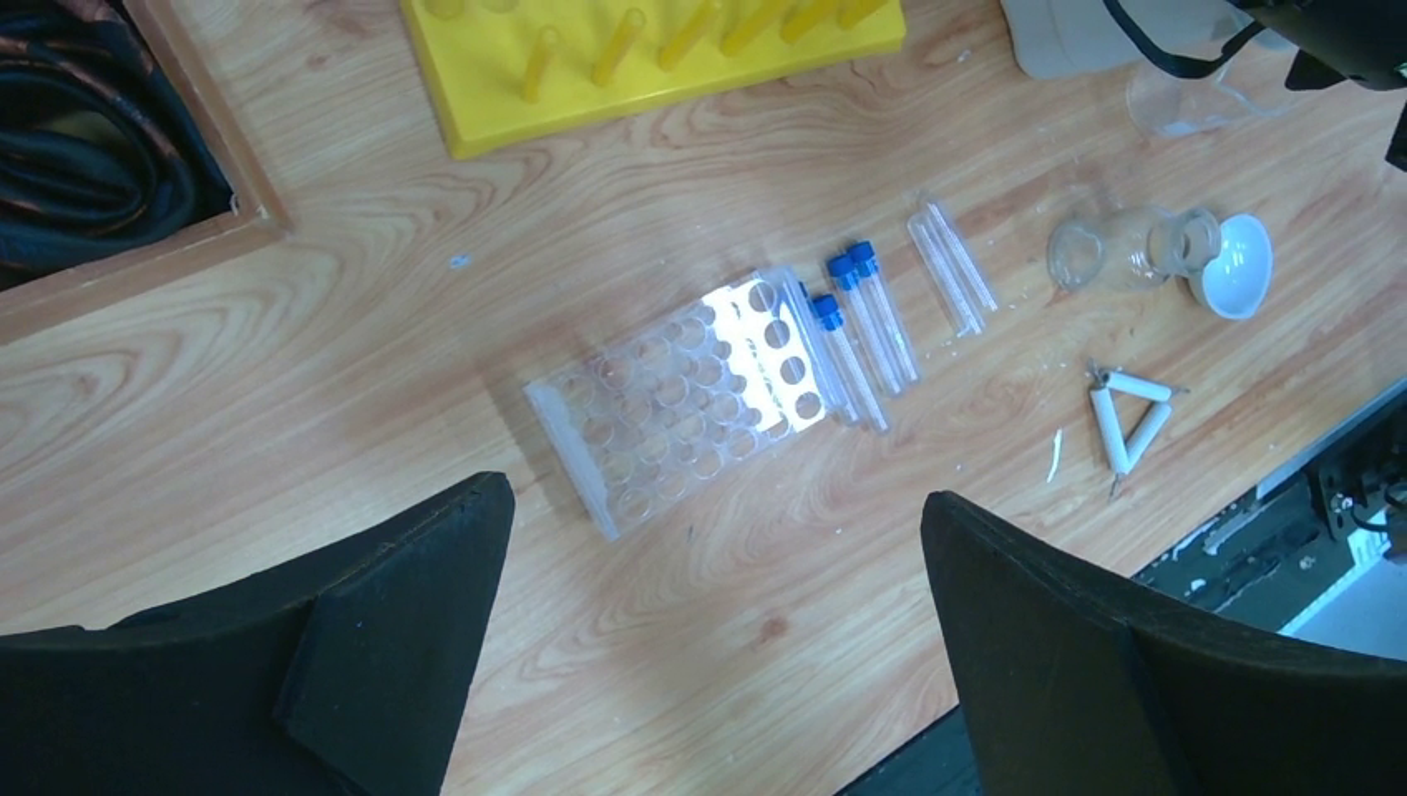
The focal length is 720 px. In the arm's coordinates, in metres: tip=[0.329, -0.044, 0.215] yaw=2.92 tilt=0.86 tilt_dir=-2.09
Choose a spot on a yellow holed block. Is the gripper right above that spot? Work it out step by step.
Yellow holed block: pixel (477, 45)
Where the gripper would land: (579, 418)
Offset right in the picture ≈ -0.048 m
Offset up in the picture ≈ 0.156 m
Picture right, in the arm's axes = (cos(yaw), sin(yaw)) = (cos(2.92), sin(2.92)) = (-0.976, 0.220)
Picture up, in the arm's axes = (-sin(yaw), cos(yaw)) = (-0.220, -0.976)
Move = offset right × picture right + offset up × picture up = -0.048 × (-0.976, 0.220) + 0.156 × (-0.220, -0.976) = (0.013, -0.163) m
Target = tip + move = (0.329, -0.044) + (0.013, -0.163) = (0.342, -0.207) m
Distance to move = √(0.013² + (-0.163)²) = 0.164 m
Lined up (within 0.02 m)? 0.164 ≥ 0.02, so no
